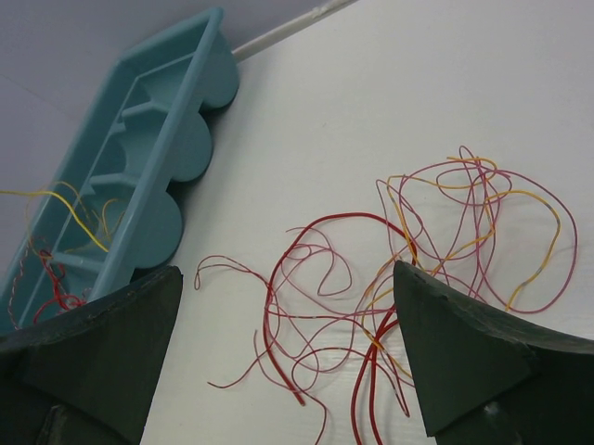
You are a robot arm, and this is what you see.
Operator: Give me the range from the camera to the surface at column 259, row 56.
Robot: Looks like 56.4 cm.
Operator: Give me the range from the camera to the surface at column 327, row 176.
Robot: Looks like 38.4 cm.
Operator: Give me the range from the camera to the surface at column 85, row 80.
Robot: Looks like 72.9 cm.
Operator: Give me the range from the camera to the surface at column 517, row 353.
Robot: Looks like 6.4 cm.
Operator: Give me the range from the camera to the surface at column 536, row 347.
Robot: Looks like 6.4 cm.
